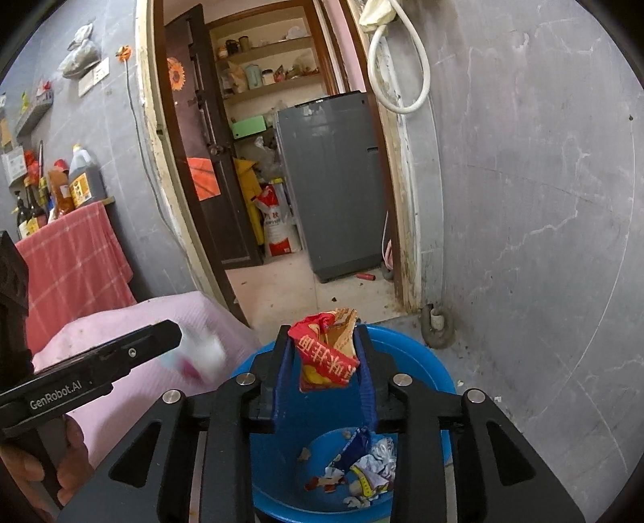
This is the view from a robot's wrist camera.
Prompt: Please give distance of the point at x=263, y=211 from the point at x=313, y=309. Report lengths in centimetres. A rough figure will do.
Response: Roughly 83 cm in a straight line.

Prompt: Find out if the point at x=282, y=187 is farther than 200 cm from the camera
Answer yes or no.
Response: no

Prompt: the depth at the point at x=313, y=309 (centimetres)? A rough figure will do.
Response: Looks like 108 cm.

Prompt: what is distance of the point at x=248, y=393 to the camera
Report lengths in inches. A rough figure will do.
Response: 3 in from the camera.

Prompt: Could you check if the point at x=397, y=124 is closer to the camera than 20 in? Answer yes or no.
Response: no

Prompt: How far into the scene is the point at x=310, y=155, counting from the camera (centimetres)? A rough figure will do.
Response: It's roughly 97 cm from the lens.

